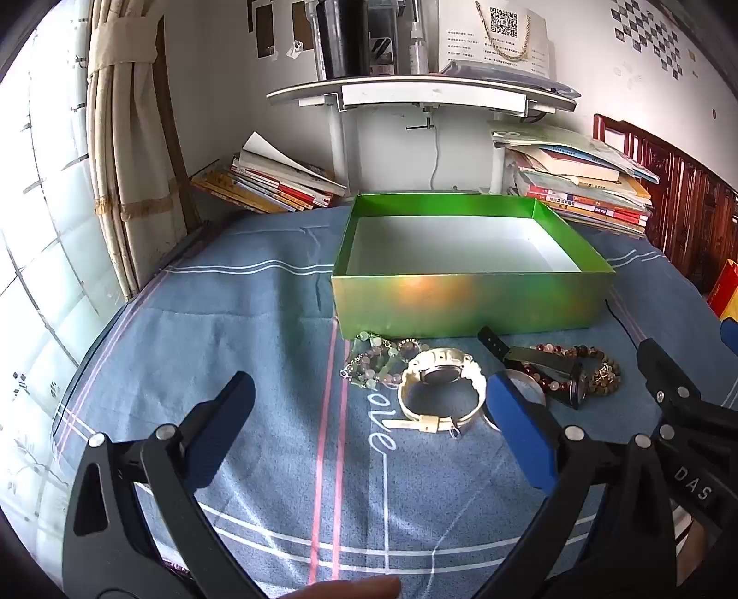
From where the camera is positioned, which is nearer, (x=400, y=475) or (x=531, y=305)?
(x=400, y=475)

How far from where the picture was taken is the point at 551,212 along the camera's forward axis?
311mm

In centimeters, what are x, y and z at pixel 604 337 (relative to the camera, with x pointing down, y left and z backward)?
(4.8, -25.3, -22.4)

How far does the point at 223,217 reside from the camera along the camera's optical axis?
1.837 ft

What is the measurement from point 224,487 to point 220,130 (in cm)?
71.3

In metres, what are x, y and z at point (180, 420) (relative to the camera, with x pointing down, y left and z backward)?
(0.114, 0.167, -0.192)

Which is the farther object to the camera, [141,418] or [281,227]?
[281,227]

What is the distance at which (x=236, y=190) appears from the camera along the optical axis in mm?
498

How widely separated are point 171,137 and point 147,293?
29.1cm

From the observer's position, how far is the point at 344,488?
0.505ft

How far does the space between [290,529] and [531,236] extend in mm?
457

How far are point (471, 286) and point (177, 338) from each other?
0.318 meters

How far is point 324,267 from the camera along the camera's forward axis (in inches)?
14.40

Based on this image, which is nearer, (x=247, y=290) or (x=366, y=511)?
(x=366, y=511)

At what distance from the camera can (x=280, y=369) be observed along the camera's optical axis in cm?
23.7

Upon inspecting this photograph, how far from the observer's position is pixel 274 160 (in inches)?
18.19

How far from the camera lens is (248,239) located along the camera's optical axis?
1.506 ft

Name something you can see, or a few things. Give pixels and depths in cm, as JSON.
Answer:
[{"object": "blue bedspread", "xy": [258, 295], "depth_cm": 32.6}]
